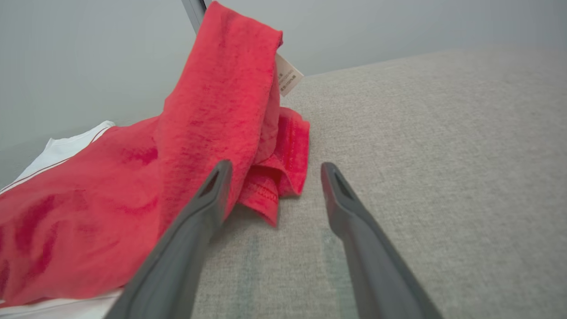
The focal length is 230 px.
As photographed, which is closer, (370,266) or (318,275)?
(370,266)

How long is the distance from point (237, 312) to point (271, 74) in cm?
13.7

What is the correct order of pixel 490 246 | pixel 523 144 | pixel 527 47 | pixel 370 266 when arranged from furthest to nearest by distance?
1. pixel 527 47
2. pixel 523 144
3. pixel 490 246
4. pixel 370 266

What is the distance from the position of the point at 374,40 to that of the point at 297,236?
0.56m

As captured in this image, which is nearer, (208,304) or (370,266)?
(370,266)

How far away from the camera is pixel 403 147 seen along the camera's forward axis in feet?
0.58

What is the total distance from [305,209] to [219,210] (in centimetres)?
7.9

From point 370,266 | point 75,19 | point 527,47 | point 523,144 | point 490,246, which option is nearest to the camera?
point 370,266

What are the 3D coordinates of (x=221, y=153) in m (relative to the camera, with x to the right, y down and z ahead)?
(-0.037, -0.004, 0.133)

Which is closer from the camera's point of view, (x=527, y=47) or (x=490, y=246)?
(x=490, y=246)

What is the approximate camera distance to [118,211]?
0.17m

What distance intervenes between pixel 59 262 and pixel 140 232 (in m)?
0.06

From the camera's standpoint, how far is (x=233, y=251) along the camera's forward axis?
141 millimetres

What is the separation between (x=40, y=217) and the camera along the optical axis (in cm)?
16.9

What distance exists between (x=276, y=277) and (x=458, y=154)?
0.493 ft

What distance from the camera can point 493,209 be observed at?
129 mm

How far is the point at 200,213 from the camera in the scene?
0.248 ft

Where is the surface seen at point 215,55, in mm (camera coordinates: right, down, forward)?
(-43, -66, 141)

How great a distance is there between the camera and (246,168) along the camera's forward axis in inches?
5.27

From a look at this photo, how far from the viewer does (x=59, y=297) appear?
0.13 m

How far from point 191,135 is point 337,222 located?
0.299 ft

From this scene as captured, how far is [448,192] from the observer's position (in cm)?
14.2

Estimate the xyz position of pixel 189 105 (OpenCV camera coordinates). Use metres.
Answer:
(-0.055, -0.032, 0.130)
